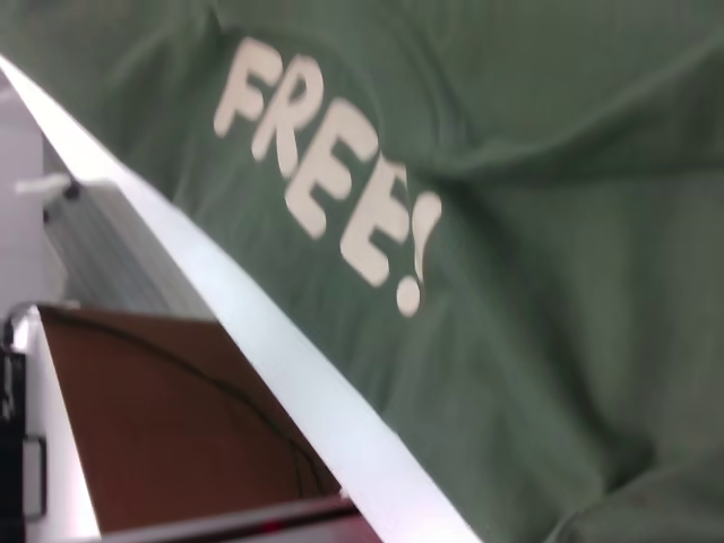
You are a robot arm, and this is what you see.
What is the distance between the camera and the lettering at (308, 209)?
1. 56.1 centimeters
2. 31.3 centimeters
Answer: 2. 31.3 centimeters
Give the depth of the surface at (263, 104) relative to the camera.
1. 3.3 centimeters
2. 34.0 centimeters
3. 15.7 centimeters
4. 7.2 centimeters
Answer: 2. 34.0 centimeters
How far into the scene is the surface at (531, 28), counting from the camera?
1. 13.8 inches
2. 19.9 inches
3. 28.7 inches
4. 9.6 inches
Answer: 4. 9.6 inches
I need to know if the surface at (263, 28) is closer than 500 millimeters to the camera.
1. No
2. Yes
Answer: 2. Yes
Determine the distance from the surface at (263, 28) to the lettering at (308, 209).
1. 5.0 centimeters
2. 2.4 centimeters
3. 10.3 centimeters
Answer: 3. 10.3 centimeters
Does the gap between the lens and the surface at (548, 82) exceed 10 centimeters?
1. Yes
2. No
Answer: 1. Yes
